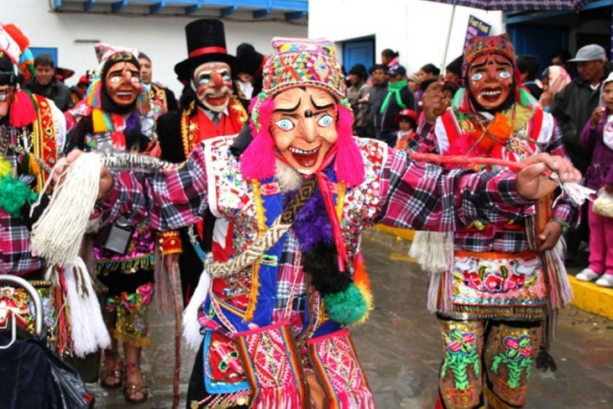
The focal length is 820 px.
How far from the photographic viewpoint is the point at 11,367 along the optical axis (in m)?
2.56

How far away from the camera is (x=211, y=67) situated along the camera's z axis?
4.92 m

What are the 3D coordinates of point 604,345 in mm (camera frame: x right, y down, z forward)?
(2079, 985, 5738)

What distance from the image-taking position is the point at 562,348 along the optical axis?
18.6ft

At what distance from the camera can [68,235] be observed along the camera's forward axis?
261cm

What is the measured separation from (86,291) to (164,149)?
1.30 metres

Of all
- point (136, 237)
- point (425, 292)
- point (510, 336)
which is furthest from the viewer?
point (425, 292)

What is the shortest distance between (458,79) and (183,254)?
8.91ft

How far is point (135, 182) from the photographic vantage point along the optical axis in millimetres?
2830

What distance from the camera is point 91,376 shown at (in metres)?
4.83

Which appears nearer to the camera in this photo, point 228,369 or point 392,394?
point 228,369

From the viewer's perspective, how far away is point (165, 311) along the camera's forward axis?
174 inches

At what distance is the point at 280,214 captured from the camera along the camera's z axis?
2785mm

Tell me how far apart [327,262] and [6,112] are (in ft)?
5.65

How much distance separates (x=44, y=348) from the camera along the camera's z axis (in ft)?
8.66

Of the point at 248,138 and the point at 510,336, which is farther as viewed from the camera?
the point at 510,336

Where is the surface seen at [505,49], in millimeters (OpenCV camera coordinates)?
(990, -774, 4094)

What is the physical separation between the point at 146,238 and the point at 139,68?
1.07 meters

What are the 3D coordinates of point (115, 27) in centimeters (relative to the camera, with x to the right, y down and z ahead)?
(-495, -459, 2128)

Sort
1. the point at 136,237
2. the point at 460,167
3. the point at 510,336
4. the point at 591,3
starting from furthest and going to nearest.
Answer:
the point at 591,3
the point at 136,237
the point at 510,336
the point at 460,167

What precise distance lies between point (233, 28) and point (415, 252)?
18780 mm

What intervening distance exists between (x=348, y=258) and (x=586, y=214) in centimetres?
533

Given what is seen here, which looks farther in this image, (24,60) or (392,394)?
(392,394)
